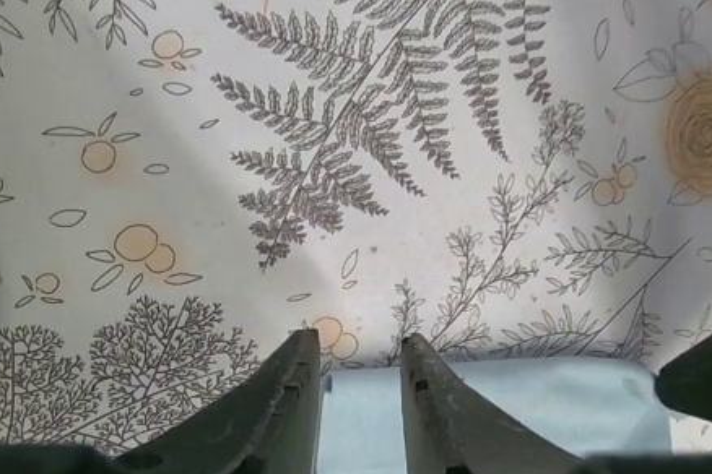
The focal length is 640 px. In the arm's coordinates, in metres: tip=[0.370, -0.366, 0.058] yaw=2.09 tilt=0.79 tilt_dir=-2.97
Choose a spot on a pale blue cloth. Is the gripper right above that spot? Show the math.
Pale blue cloth: pixel (589, 405)
Going straight down, the gripper lands at: (313, 310)
Error right in the picture: about 0.102 m
Error up in the picture: about -0.041 m
Picture right, in the arm's axes = (cos(yaw), sin(yaw)) = (cos(2.09), sin(2.09)) = (-0.496, 0.868)
Picture up, in the arm's axes = (-sin(yaw), cos(yaw)) = (-0.868, -0.496)
Move = error right * picture right + error up * picture up = 0.102 * (-0.496, 0.868) + (-0.041) * (-0.868, -0.496) = (-0.015, 0.109) m
New position = tip + move = (0.370, -0.366) + (-0.015, 0.109) = (0.355, -0.257) m
Distance to move = sqrt((-0.015)^2 + 0.109^2) = 0.110 m
Lined up (within 0.02 m)? 0.110 >= 0.02, so no
